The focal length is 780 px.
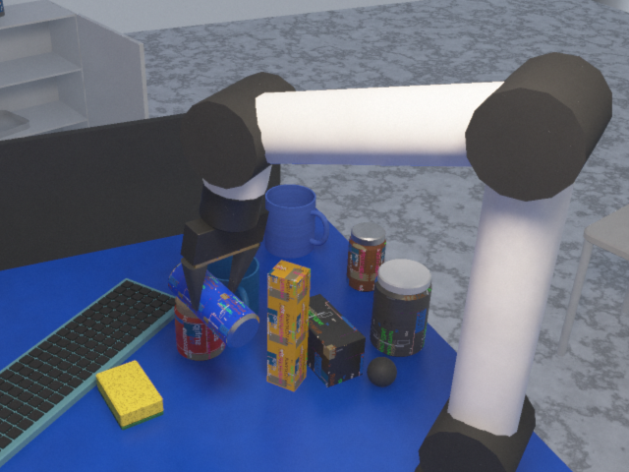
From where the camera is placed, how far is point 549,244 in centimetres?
72.8

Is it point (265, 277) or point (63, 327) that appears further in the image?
point (265, 277)

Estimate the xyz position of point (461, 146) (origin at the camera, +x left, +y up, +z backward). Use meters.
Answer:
(-0.131, 0.080, -0.709)

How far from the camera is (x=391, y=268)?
3.827ft

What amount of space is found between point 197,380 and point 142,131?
625 mm

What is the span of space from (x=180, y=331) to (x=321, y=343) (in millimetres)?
210

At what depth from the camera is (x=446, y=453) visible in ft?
2.814

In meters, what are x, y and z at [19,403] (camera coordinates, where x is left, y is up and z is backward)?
(0.402, -0.228, -1.048)

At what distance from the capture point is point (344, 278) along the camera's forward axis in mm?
1371

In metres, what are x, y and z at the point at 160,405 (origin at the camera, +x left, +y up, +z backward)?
(0.209, -0.230, -1.055)

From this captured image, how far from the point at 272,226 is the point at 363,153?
0.647 metres

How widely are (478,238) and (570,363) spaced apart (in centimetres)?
195.2

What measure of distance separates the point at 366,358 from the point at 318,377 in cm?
8.7

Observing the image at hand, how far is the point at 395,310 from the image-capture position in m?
1.146

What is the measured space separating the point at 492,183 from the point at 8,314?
0.871 m

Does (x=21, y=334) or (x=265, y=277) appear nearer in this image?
(x=21, y=334)

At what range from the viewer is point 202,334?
113.5 centimetres

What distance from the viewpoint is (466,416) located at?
33.19 inches

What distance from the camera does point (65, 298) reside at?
1.288m

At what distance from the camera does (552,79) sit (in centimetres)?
66.0
